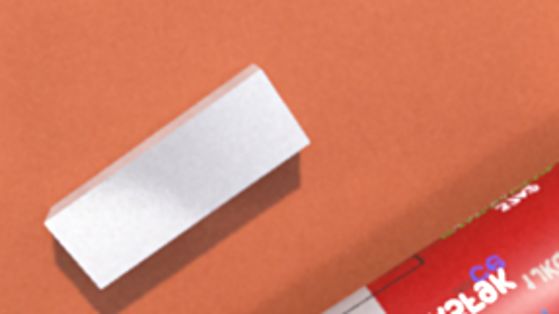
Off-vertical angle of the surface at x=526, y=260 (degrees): 29
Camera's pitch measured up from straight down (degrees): 19
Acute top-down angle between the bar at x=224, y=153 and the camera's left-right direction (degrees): 33
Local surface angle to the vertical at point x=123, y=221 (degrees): 90
